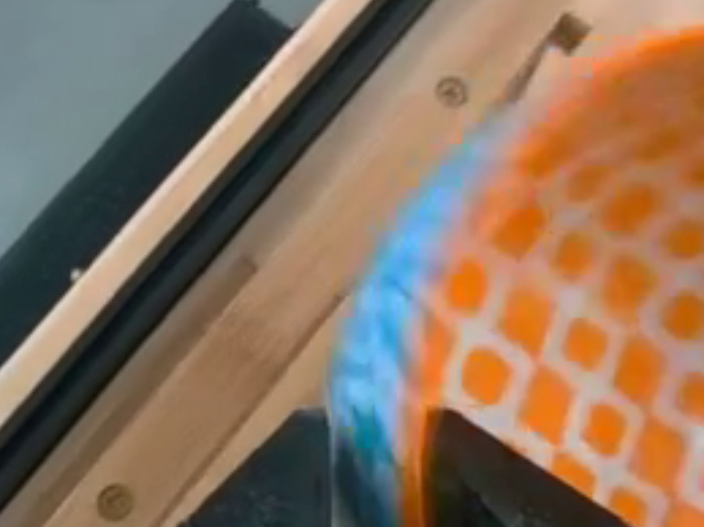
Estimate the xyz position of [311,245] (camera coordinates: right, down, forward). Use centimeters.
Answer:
(-1.9, -0.8, 40.1)

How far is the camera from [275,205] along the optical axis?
0.405m

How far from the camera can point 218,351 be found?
1.258 ft

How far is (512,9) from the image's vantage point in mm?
436

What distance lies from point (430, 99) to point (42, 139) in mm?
973

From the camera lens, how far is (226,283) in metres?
0.393

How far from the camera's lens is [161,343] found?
0.383 m

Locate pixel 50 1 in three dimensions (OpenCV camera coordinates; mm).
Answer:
(-460, -398, 1321)

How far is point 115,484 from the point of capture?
365mm

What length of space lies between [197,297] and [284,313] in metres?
0.040

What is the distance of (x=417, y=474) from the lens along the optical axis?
0.098m

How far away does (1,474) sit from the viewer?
355mm

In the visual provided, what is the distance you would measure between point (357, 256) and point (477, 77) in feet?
0.346

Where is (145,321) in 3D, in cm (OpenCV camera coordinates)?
(-9.1, 2.6, 38.0)

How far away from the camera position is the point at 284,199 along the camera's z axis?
0.406 m
